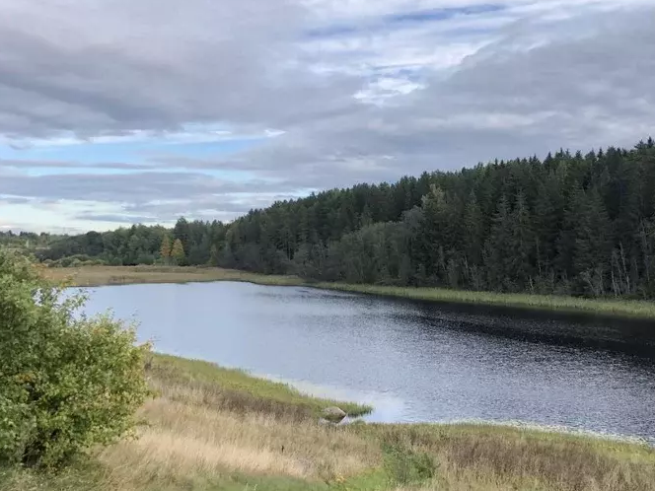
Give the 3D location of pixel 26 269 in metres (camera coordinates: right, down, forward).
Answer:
(-4.95, 0.40, 11.52)

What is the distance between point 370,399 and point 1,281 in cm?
2652

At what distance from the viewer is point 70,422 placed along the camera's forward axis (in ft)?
33.5

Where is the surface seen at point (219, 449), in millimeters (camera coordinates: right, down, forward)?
(-2256, 4253, 14675)

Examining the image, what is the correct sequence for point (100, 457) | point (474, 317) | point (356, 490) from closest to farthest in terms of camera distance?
point (100, 457) → point (356, 490) → point (474, 317)

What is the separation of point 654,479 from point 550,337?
120 ft

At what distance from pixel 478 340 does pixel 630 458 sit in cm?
3121

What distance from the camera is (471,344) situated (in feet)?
170

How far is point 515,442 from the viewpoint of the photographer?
78.7 ft

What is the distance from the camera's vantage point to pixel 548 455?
22114 millimetres

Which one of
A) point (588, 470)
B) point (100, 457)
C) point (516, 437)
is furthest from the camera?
point (516, 437)

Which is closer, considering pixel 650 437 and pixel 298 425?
pixel 298 425

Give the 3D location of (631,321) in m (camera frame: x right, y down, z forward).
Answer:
(28.89, 7.27, 67.04)

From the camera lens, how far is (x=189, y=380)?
31.8m

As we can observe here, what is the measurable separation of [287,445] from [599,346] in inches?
1521

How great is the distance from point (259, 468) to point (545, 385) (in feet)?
87.9

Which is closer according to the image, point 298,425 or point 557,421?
point 298,425

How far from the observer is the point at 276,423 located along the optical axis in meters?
22.4

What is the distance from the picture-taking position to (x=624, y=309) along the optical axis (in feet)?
246

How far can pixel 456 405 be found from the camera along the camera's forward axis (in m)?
33.1

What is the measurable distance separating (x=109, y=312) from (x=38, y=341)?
6.99ft

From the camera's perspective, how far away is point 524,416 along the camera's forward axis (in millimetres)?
31114

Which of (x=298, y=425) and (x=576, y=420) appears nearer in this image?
(x=298, y=425)
